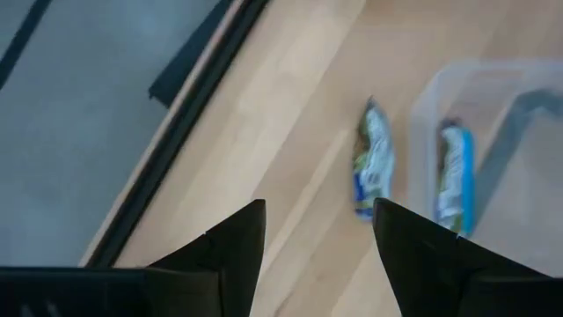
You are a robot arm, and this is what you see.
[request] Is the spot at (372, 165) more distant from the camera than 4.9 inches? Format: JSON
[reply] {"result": true}
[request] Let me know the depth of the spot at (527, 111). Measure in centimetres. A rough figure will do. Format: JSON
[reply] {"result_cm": 31}
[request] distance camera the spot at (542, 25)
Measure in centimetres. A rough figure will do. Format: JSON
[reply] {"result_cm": 32}
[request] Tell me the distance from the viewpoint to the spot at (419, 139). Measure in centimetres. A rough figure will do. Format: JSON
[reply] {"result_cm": 32}
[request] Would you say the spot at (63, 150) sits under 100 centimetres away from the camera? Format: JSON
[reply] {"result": false}
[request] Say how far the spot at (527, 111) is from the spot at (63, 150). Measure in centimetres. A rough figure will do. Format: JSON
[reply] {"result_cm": 153}
